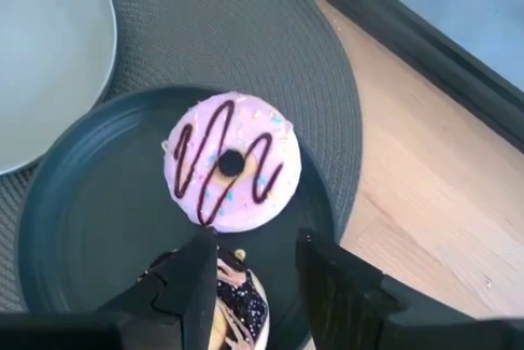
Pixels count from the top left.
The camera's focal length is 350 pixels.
Q: In a list sorted by decreasing x-coordinate, would an object exactly at the image centre come before or after the dark plate near (x=86, y=233)?
A: before
Q: Moving sideways, through which edge could the dark plate near (x=86, y=233) leave the frame only after the longer trip: right or left?
A: right
